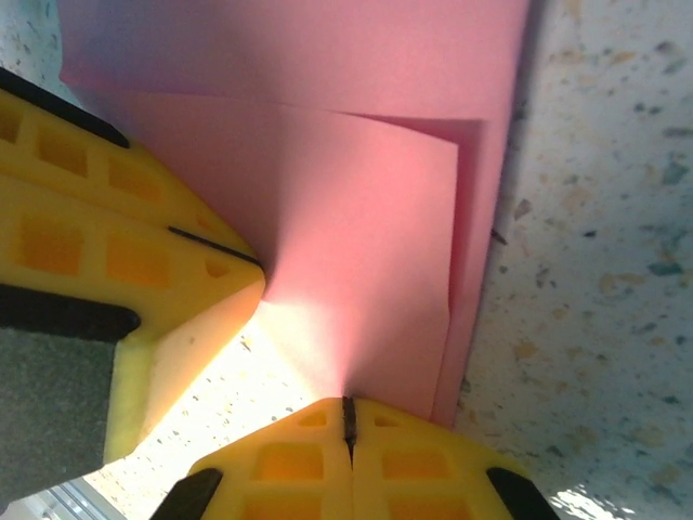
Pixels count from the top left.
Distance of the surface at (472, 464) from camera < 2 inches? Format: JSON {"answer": false}
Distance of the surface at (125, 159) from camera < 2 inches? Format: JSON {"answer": false}
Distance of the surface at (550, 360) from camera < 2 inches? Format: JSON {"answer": false}
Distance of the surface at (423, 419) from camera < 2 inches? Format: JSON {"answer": false}
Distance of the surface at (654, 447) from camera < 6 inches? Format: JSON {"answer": true}
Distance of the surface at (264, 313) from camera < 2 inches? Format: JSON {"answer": false}
